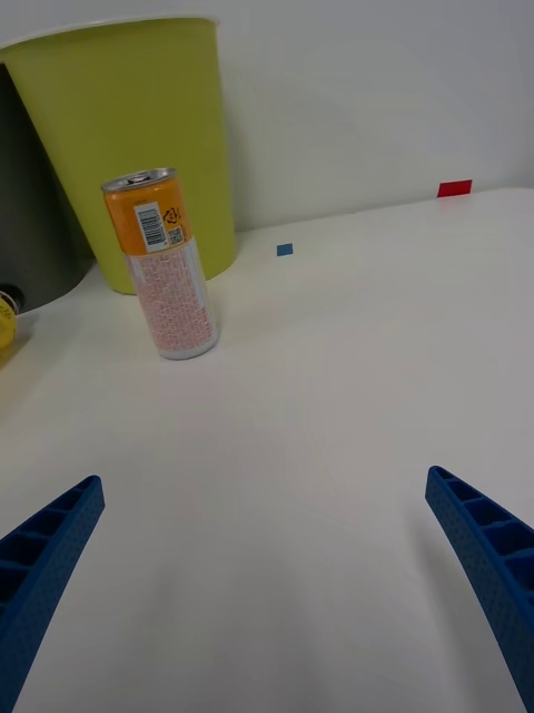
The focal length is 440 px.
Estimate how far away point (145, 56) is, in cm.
34.7
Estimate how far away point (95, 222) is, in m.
0.436
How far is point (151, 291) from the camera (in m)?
0.310
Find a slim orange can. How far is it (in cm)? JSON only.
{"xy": [164, 264], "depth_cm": 29.9}
